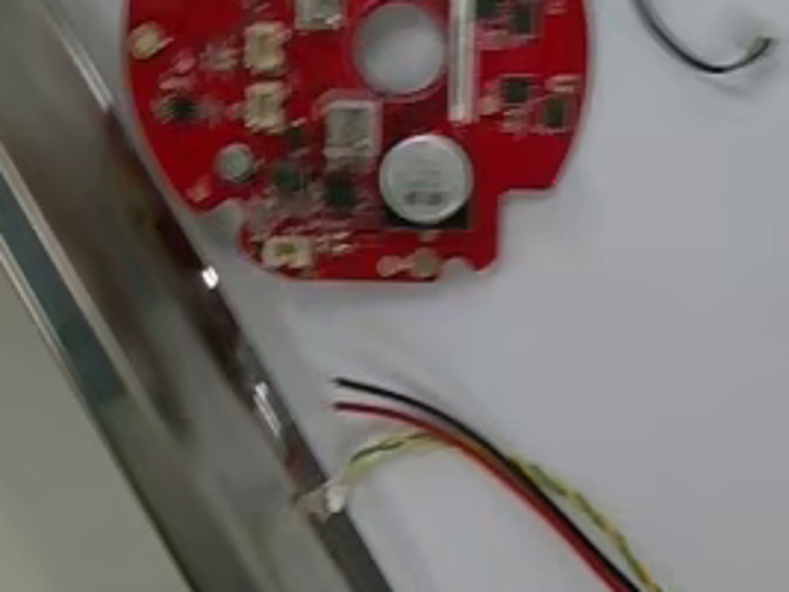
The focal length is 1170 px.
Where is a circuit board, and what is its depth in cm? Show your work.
Position in the image: (248, 42)
Endpoints: (128, 42), (587, 42)
Apparent size = 587 − 128 = 459 px
Physical size ≈ 8.9 cm
Distance = focal length × physical size / apparent size = 1170 × 8.9 / 459 = 22.7 cm
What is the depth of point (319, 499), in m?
0.24
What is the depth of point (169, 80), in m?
0.23
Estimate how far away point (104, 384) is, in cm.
21.8
